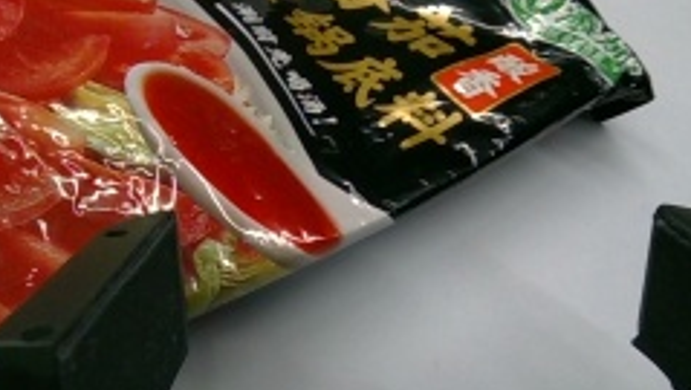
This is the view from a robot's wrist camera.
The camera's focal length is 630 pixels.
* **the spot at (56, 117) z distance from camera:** 10.8 cm
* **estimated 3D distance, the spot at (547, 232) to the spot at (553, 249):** 0.5 cm
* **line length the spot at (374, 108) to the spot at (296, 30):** 3.2 cm
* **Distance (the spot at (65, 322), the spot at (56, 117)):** 5.6 cm
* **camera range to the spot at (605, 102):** 17.1 cm
